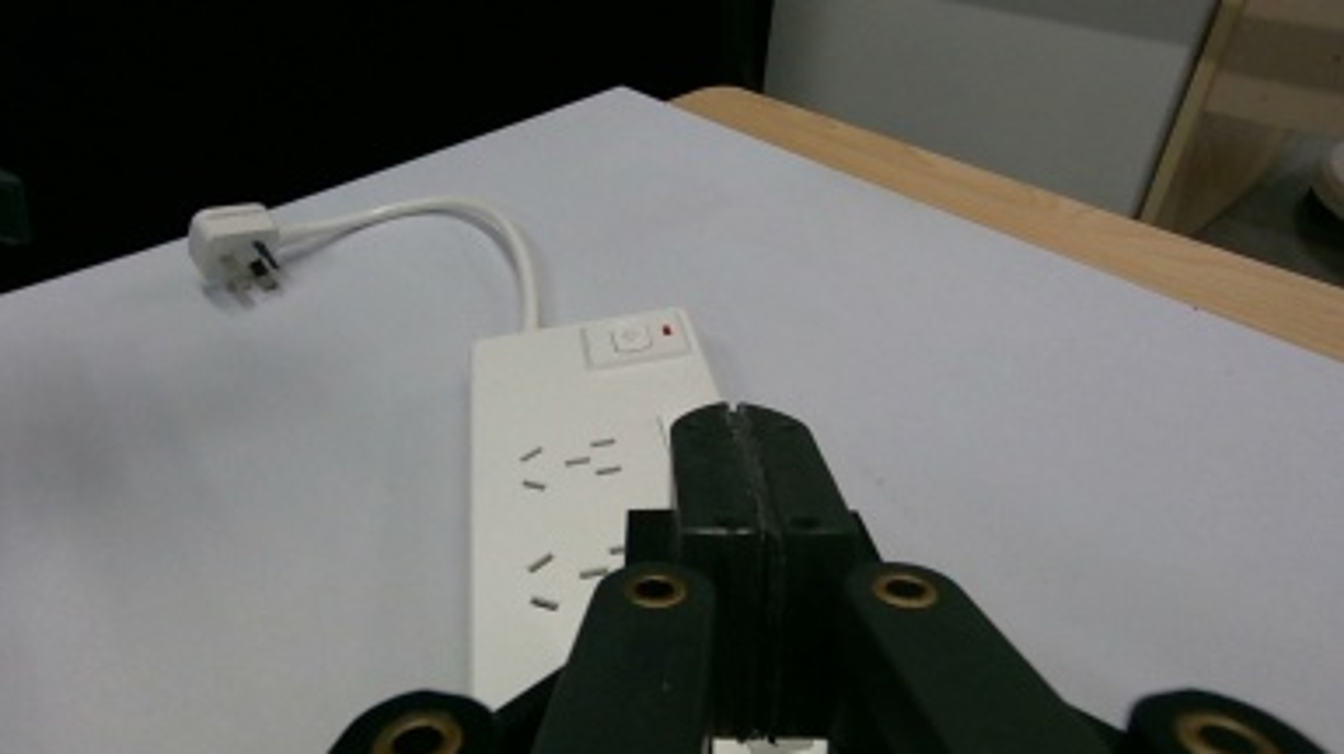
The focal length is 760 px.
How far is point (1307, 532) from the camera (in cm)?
22.9
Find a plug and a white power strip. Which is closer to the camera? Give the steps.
Plug: pixel (232, 232), depth ≈ 35.6 cm
White power strip: pixel (588, 389), depth ≈ 26.4 cm
Comparison: 26.4 < 35.6
Closer to the camera: white power strip
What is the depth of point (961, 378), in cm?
29.2
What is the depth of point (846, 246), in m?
0.369
